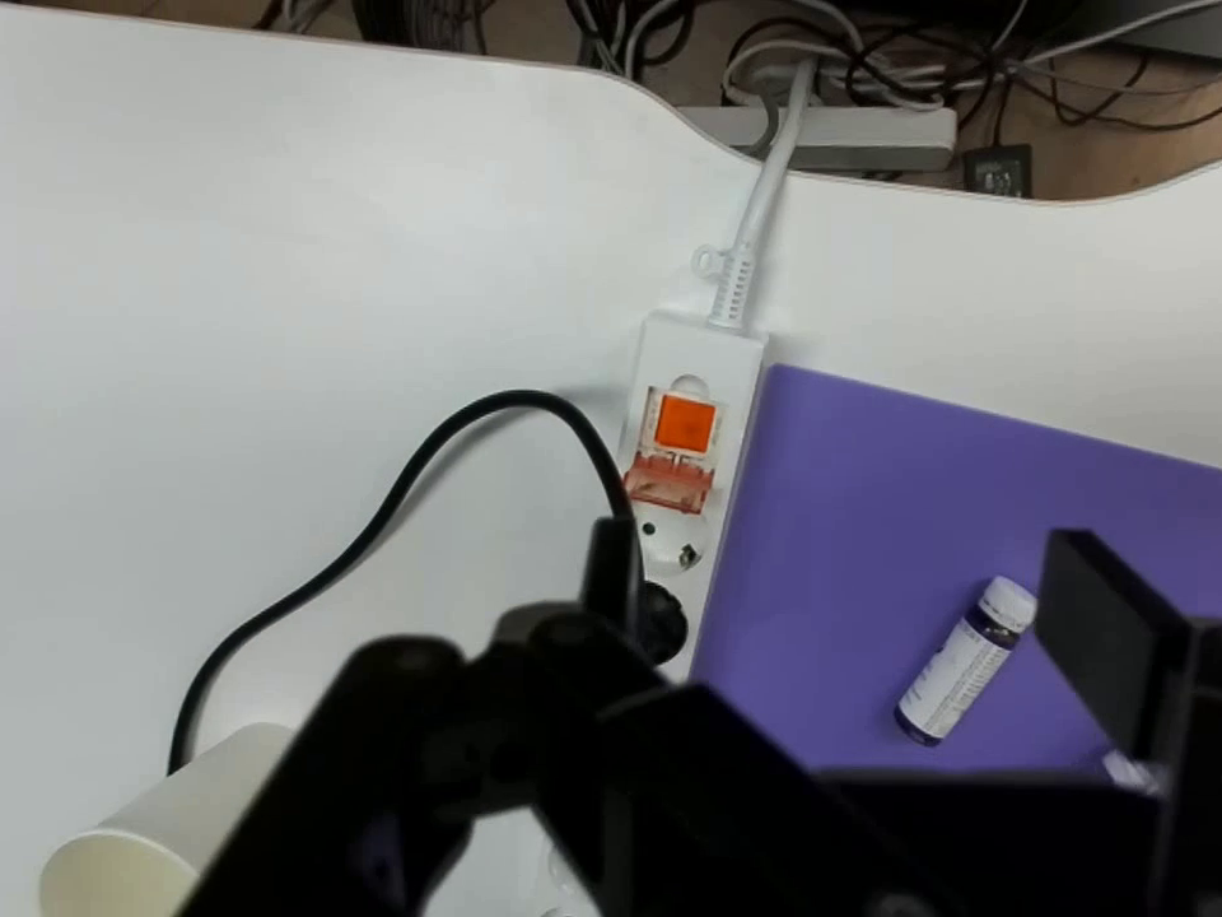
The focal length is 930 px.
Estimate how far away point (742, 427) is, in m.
0.366
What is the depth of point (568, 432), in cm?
41.8
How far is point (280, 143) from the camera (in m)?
0.403
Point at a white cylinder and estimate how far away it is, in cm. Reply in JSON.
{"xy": [122, 870], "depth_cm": 39.5}
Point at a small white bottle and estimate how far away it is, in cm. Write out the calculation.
Position in the image: (976, 647)
Opposite edges: (910, 735), (1022, 587)
Size in the image = √((1022 − 910)² + (735 − 587)²) = 186 px
Physical size ≈ 8.1 cm
Distance from the camera = focal length × physical size ÷ size in the image = 930 × 8.1 ÷ 186 = 40.5 cm
